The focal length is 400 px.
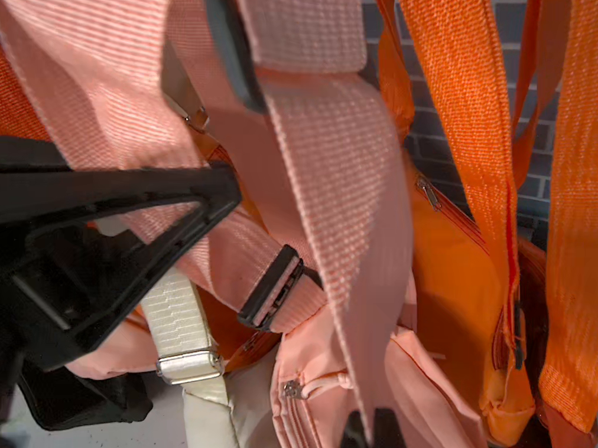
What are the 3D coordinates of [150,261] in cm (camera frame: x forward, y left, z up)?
(14.7, 4.9, -1.1)

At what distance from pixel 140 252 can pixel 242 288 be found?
0.06 m

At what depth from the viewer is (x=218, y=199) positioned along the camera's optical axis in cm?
14.2

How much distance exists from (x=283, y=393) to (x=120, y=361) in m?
0.17

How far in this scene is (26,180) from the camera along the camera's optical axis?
0.13 m

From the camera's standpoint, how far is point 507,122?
134 mm

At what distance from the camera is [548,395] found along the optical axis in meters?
0.24

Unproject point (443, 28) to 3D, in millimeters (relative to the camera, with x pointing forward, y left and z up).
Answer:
(127, -50, 63)

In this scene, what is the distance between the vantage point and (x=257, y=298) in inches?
7.99

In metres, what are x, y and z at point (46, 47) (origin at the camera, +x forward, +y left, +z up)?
(0.128, 0.072, 0.049)

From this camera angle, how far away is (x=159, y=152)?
5.78 inches

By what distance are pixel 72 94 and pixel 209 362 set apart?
0.16m

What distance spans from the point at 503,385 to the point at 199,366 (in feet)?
0.64

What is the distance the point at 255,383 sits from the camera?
0.29 metres

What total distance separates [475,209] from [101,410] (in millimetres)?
398

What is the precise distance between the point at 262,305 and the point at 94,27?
0.426 feet

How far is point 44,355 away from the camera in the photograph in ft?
0.51

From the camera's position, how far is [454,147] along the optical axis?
0.513ft
